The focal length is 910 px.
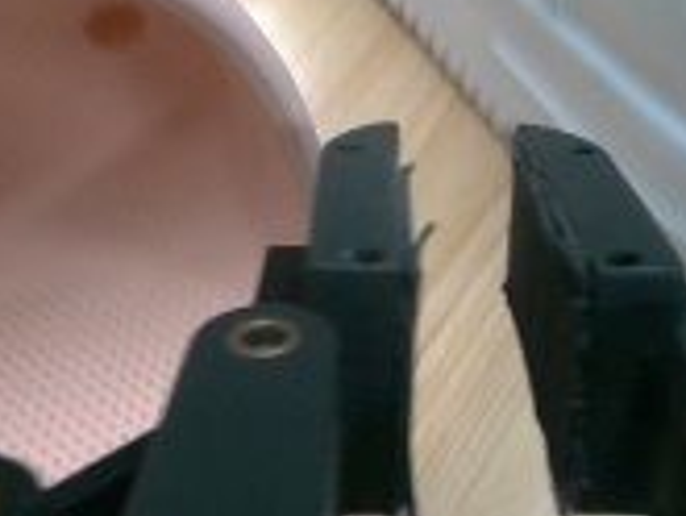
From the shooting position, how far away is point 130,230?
0.485 ft

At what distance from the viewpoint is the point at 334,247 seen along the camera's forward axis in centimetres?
8.4

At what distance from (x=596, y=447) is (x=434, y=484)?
0.259 feet

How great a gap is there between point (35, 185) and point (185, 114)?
0.027 m

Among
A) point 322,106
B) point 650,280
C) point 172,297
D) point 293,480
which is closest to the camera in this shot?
point 293,480

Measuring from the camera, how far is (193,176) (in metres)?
0.150

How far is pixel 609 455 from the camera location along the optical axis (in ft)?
0.283

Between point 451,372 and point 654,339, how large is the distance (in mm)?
89

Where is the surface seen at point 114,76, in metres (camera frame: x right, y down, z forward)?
(-0.039, -0.031, 0.154)

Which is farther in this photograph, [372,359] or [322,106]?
[322,106]

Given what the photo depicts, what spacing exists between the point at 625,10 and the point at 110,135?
0.090m

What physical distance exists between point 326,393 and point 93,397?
0.231ft

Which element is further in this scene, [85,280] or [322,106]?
[322,106]

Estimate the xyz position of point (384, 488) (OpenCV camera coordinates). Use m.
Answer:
(0.004, 0.021, 0.085)

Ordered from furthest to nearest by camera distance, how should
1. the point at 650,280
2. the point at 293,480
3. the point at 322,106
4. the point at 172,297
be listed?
the point at 322,106 → the point at 172,297 → the point at 650,280 → the point at 293,480

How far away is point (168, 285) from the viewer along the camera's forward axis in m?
0.143

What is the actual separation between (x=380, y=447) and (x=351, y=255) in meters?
0.018

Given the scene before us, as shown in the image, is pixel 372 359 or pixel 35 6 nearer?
pixel 372 359

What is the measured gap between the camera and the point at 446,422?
6.56 inches

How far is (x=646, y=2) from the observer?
146 millimetres

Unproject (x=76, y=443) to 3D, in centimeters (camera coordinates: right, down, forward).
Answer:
(-3.5, 2.4, 12.3)

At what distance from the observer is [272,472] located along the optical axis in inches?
2.41

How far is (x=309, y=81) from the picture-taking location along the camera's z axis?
18.8 cm
